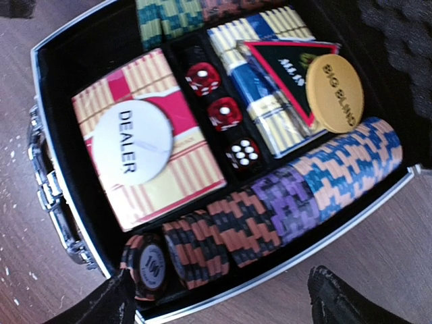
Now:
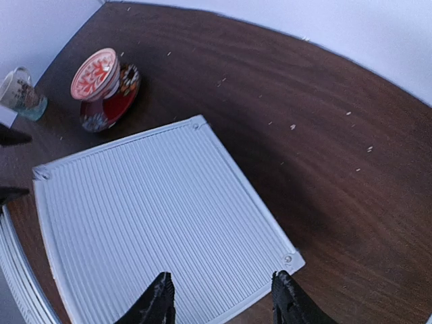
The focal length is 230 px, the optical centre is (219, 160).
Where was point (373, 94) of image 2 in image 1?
out of view
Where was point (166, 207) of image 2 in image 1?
out of view
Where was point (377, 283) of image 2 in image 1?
out of view
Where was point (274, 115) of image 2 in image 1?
out of view
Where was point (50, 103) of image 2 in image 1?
out of view
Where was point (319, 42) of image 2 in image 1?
out of view
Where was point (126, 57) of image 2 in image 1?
out of view
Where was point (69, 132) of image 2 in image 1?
out of view
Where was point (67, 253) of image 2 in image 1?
out of view
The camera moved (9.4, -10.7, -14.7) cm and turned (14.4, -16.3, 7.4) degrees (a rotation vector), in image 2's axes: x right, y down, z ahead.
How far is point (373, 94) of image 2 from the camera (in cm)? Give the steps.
Same point in image 1: out of view, so can't triangulate
Estimated depth: about 28.2 cm
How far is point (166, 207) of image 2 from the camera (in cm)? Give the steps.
Same point in image 1: out of view, so can't triangulate
Estimated depth: about 21.0 cm
